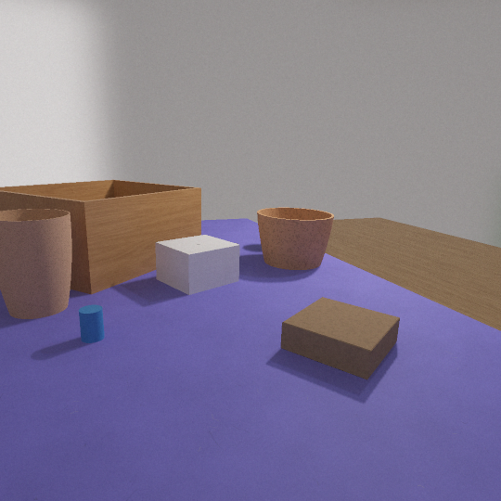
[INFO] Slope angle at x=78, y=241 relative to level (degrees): 90
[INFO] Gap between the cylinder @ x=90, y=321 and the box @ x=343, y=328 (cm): 19.1
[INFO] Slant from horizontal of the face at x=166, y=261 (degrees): 90
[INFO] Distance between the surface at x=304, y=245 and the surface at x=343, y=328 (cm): 28.4
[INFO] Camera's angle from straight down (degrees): 75
